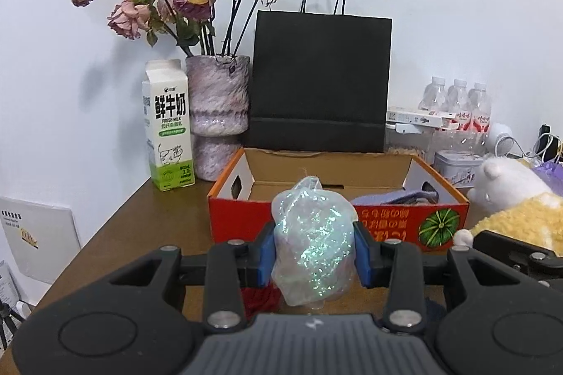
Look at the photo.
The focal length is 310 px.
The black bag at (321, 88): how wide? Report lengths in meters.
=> 0.253
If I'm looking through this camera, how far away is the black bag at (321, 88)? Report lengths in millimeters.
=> 561
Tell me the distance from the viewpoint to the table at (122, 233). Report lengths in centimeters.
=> 36.8
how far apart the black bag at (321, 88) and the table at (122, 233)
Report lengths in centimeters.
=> 41.6
